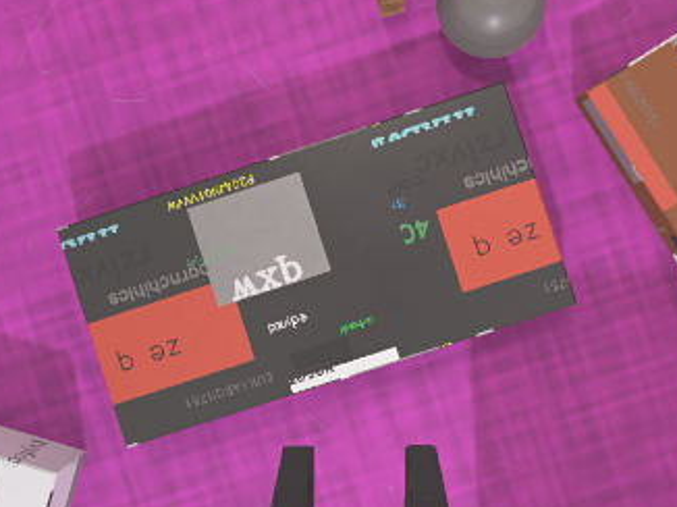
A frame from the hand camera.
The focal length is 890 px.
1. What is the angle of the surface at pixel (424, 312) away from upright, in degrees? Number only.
90
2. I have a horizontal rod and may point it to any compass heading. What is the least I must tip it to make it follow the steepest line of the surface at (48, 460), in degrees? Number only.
89
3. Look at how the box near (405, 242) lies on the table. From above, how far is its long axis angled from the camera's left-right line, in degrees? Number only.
18
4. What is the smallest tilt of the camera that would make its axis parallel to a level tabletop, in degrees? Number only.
86
